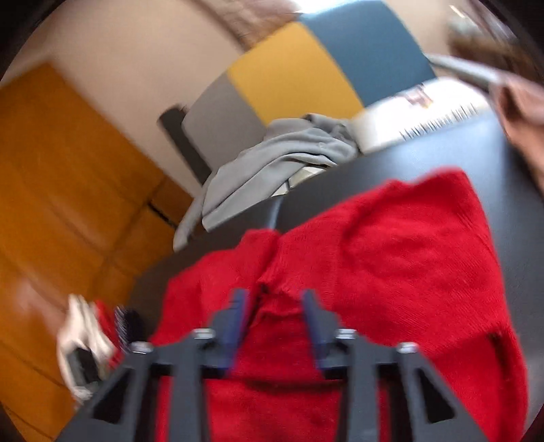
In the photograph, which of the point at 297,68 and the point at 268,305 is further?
the point at 297,68

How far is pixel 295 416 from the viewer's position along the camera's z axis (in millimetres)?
107

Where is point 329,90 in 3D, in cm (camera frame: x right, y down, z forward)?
(21.6, -54.0, 60.9)

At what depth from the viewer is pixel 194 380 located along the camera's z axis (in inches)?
2.13

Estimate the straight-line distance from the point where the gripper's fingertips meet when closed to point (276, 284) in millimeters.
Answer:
60

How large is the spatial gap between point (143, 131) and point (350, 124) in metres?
1.30

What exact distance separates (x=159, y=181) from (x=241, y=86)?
92.1cm

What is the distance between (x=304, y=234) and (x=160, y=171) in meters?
1.48

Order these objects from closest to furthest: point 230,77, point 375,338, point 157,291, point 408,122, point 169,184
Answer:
point 375,338 < point 408,122 < point 157,291 < point 230,77 < point 169,184

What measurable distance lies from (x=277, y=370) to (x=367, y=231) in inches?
5.48

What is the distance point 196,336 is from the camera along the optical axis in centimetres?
7.9

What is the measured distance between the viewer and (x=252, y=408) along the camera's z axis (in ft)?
0.41

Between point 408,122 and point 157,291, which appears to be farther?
point 157,291

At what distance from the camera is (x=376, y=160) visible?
10.56 inches

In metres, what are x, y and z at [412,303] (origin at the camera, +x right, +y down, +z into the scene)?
(0.095, 0.044, 0.112)

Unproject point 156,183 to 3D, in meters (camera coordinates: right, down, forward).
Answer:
(-0.794, -0.381, 1.266)

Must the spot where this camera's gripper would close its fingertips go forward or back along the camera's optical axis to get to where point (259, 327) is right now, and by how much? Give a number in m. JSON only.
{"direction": "forward", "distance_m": 0.049}

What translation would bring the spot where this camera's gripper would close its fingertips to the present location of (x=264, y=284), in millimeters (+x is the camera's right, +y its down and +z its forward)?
(-8, 7, 66)

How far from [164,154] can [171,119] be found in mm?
382

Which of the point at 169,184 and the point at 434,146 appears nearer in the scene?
the point at 434,146

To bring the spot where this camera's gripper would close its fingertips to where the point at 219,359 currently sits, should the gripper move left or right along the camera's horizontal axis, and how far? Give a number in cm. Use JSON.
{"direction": "left", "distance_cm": 2.2}

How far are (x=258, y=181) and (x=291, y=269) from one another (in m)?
0.50

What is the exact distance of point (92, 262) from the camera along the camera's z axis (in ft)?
2.56

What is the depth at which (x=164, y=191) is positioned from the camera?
1296 millimetres

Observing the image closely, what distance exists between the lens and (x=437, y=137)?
206 millimetres

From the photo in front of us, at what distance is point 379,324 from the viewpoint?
120mm

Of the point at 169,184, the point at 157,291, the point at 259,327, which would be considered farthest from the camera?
the point at 169,184
